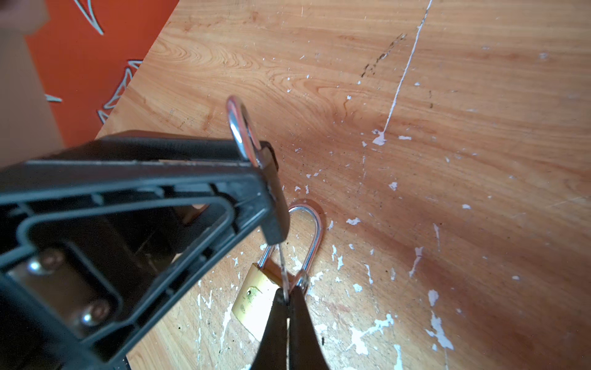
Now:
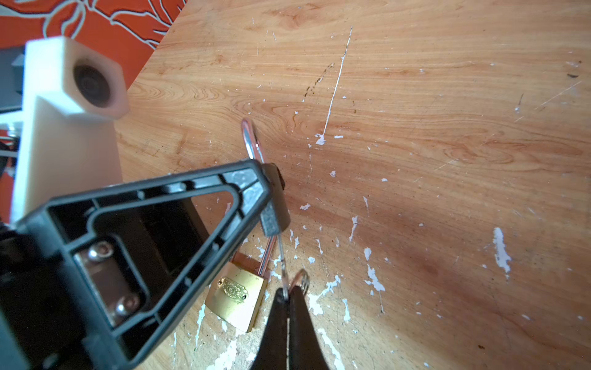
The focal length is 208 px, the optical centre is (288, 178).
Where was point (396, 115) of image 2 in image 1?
[493, 119]
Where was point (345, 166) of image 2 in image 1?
[410, 179]
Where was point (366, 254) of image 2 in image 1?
[430, 297]
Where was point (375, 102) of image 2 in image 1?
[463, 96]
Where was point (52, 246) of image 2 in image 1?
moved
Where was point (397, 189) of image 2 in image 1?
[484, 222]
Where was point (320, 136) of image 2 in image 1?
[380, 133]
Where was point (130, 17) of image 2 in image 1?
out of view
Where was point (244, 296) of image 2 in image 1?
hidden
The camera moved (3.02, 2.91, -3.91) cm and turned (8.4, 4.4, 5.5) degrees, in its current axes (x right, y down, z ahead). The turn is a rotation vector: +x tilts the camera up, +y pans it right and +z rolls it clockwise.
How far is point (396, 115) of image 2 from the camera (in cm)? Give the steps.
In image 1: (493, 119)
Lens distortion: small
Without the rotation = (493, 119) rotated by (-8.4, -4.4, -5.5) degrees = (453, 137)
Disparity in x = 453 - 396 = 57 px
Pixels from centre = 453 - 288 = 165 px
Depth = (focal length * move right - pixels from centre * move ahead) / disparity = (208 * 3.02 - 165 * (-3.91)) / 57 = (628.16 - (-645.15)) / 57 = 1273.31 / 57 = 22.3 cm
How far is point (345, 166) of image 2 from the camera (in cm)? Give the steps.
In image 1: (410, 179)
Lens distortion: small
Without the rotation = (410, 179) rotated by (-8.4, -4.4, -5.5) degrees = (391, 198)
Disparity in x = 391 - 345 = 46 px
Pixels from centre = 391 - 288 = 103 px
Depth = (focal length * move right - pixels from centre * move ahead) / disparity = (208 * 3.02 - 103 * (-3.91)) / 46 = (628.16 - (-402.73)) / 46 = 1030.89 / 46 = 22.4 cm
